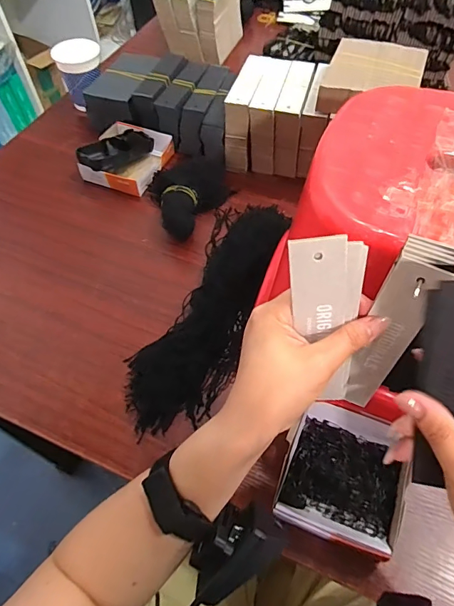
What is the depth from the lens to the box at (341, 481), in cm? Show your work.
Opposite edges: (284, 460), (404, 503)
Actual span across the line of sight ≈ 11.3 cm
Span in the image = √((404 − 284)² + (503 − 460)²) = 127 px
Focal length ≈ 430 px
Depth = focal length × actual span / span in the image = 430 × 11.3 / 127 = 38.3 cm
